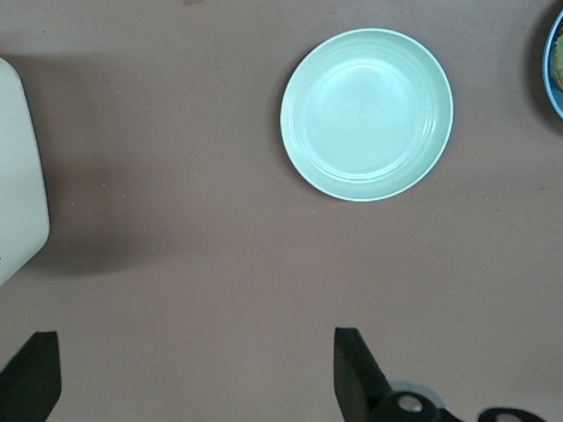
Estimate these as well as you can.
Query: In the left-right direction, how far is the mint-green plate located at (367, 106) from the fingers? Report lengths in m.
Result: 0.172 right
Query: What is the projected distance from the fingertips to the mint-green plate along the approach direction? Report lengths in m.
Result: 0.393
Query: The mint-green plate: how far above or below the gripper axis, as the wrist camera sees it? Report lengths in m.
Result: 0.097 up
